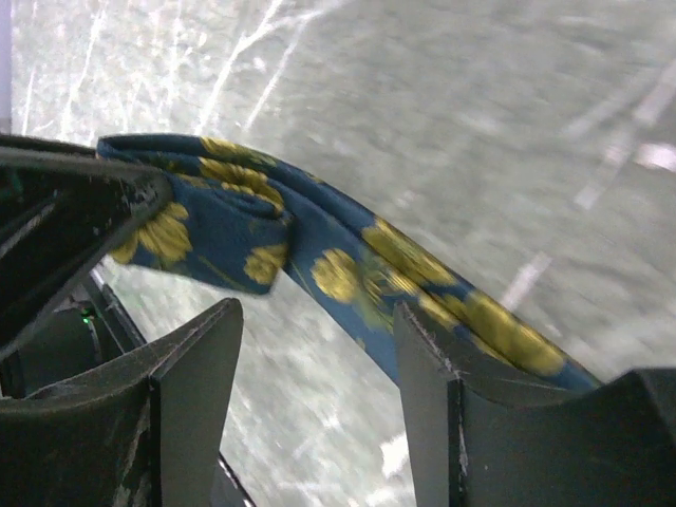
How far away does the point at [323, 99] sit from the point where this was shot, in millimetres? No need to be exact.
About 181 millimeters
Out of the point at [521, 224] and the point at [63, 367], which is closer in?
The point at [521, 224]
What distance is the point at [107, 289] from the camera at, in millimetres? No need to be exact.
About 360 millimeters
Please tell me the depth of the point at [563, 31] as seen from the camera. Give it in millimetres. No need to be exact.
About 122 millimeters
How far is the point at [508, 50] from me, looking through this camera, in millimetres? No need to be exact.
About 132 millimeters
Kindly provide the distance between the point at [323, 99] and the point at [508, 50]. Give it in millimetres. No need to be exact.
About 74 millimeters
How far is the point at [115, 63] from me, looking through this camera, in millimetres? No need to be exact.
About 296 millimeters
